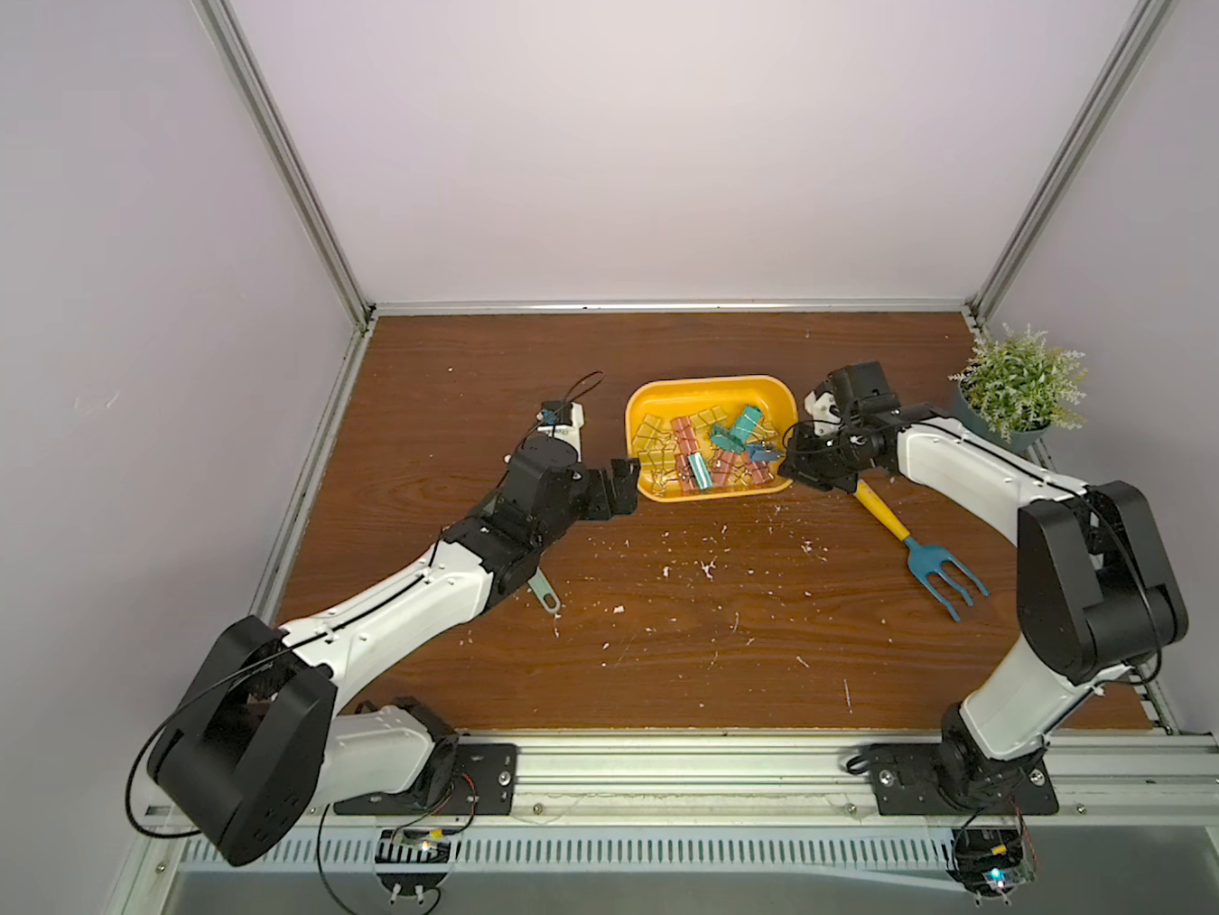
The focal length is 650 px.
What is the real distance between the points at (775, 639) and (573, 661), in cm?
26.2
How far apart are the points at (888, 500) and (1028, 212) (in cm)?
55.8
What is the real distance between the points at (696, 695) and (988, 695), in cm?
33.1
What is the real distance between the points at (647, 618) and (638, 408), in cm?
28.1
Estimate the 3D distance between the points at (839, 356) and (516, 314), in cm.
59.9
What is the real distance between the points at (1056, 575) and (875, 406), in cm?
30.4
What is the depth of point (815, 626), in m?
0.862
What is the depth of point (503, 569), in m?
0.606
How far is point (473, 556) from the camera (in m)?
0.601
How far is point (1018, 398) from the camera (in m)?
0.891
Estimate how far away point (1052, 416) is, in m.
0.897
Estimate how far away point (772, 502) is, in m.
0.980
